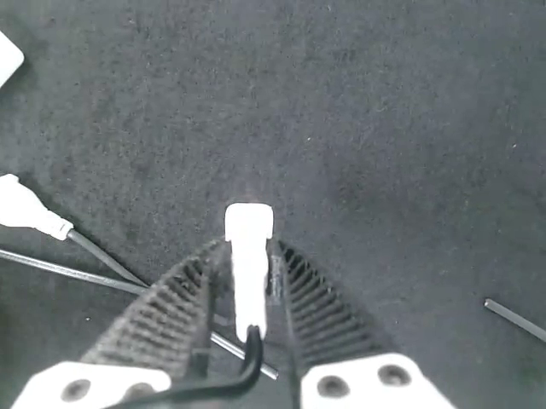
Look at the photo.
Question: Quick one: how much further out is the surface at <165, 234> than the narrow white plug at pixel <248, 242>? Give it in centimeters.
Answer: 7

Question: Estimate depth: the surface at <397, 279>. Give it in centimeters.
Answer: 20

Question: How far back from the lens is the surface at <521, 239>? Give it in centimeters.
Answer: 20

